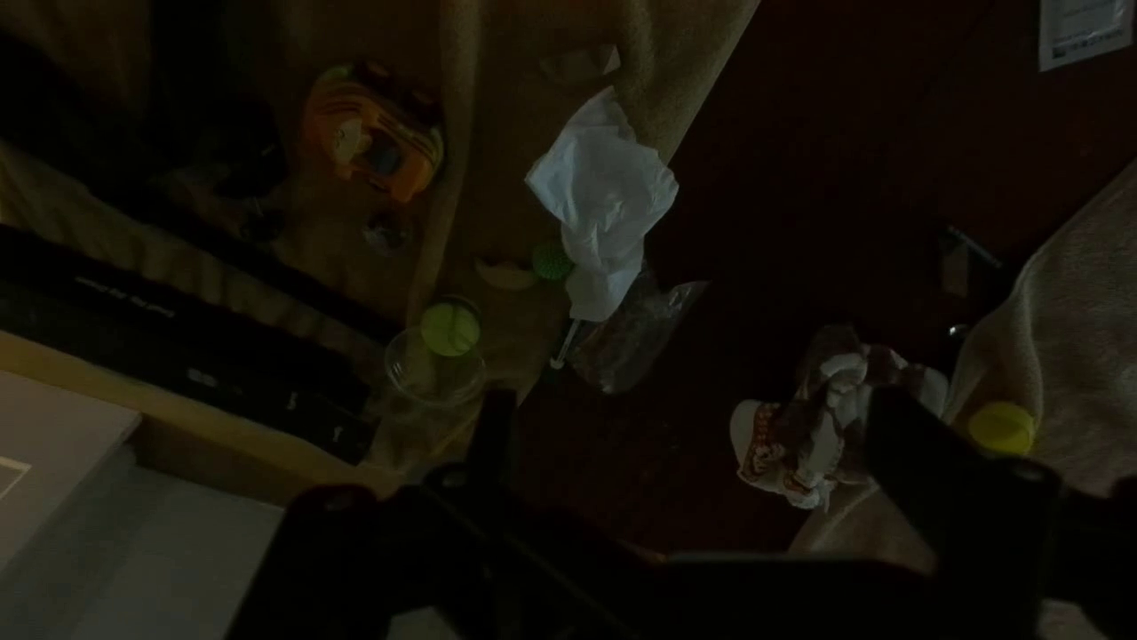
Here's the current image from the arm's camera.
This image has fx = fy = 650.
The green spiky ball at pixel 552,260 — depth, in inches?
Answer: The green spiky ball at pixel 552,260 sits about 25 inches away.
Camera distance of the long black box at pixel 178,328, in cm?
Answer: I'd say 68 centimetres.
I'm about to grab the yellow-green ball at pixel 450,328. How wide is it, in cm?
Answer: Roughly 6 centimetres.
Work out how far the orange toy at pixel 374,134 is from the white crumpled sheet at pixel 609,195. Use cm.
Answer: Just about 20 centimetres.
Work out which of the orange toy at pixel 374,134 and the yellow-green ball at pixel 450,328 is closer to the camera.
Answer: The orange toy.
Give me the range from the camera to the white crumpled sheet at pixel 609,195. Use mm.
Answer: 570 millimetres from the camera.
